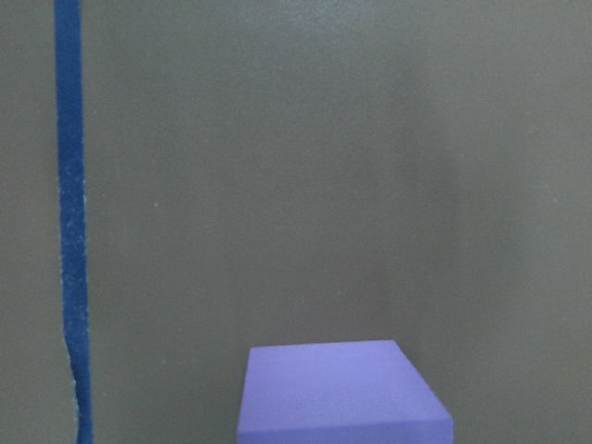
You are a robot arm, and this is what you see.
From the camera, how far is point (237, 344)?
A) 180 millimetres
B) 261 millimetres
A) 180 millimetres

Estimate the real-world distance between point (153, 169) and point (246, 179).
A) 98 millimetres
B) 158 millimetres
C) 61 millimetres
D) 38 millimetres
D) 38 millimetres

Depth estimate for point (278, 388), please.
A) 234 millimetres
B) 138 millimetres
B) 138 millimetres

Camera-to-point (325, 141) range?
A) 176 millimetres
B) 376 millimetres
A) 176 millimetres

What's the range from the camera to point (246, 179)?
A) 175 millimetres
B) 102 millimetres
A) 175 millimetres

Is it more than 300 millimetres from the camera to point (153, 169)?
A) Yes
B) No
B) No

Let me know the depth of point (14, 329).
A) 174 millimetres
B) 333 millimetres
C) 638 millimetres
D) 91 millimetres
A) 174 millimetres

